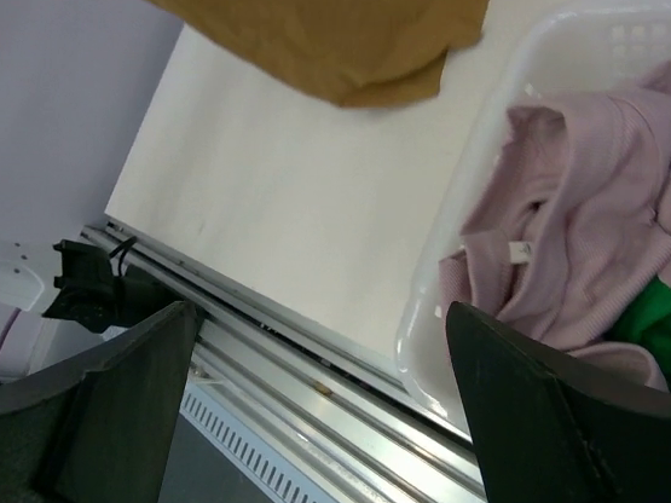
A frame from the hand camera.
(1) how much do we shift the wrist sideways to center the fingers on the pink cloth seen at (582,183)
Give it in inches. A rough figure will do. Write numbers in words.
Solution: right five inches
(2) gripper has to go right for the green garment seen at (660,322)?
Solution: yes
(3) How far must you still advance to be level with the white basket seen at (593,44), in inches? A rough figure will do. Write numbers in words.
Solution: eight inches
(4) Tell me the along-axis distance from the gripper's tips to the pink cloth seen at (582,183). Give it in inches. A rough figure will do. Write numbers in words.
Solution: three inches
